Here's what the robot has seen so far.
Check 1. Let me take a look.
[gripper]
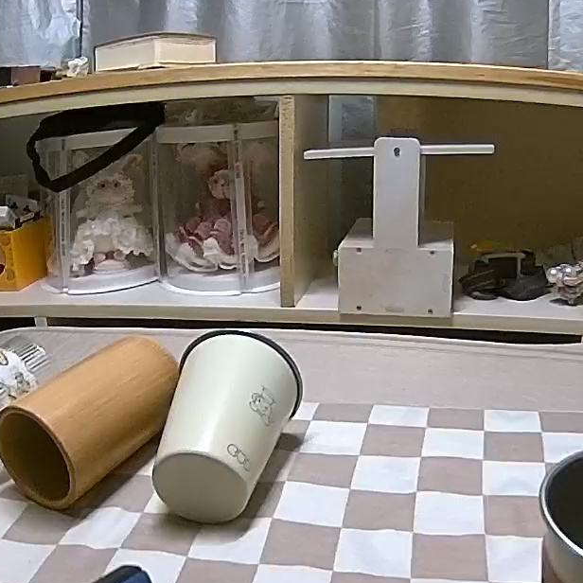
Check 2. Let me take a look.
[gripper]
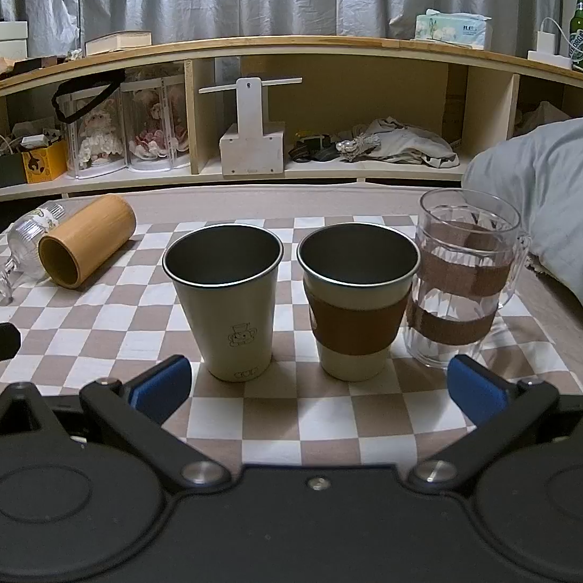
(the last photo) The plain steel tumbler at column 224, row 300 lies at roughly 24.4 centimeters from the camera.
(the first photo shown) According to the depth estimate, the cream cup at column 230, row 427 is 38.5 centimeters from the camera.
